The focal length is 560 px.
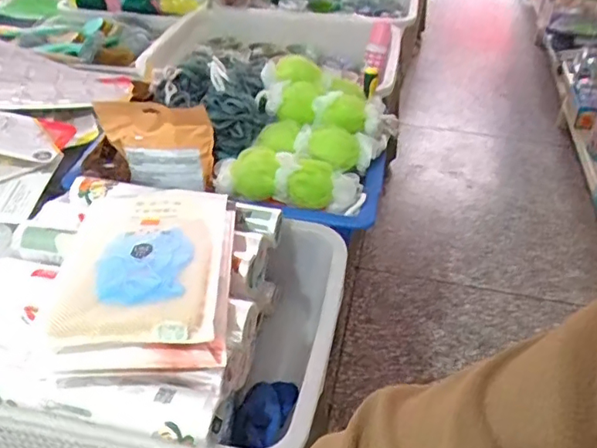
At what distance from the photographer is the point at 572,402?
0.776 feet

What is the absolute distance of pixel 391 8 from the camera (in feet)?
4.788

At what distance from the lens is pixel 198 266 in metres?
0.580

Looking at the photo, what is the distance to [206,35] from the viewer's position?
4.597ft

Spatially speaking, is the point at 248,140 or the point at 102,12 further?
the point at 102,12

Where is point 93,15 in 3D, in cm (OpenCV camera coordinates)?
(-52.9, -54.0, 144.6)

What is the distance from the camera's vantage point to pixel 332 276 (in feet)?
2.346

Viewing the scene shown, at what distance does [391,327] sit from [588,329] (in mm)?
1199

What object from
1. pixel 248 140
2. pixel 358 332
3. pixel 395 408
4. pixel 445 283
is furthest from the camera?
pixel 445 283

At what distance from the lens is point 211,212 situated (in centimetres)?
67.4

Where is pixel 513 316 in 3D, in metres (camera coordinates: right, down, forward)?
(0.575, 0.247, 1.500)

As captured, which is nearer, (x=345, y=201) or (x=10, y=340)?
(x=10, y=340)

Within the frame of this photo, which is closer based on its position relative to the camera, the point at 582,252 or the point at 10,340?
the point at 10,340

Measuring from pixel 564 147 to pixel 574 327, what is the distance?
2.371 metres

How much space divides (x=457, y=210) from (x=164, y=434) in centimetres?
155.5

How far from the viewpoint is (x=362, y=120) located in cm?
90.4

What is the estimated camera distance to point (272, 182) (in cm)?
81.6

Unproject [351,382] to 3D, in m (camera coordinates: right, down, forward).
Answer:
(0.121, 0.367, 1.294)

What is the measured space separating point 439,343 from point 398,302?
0.515ft

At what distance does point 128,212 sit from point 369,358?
852mm

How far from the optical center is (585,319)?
258 mm

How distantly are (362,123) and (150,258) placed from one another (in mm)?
447

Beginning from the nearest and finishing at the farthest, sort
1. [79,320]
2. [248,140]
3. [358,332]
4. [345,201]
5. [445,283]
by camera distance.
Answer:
[79,320], [345,201], [248,140], [358,332], [445,283]
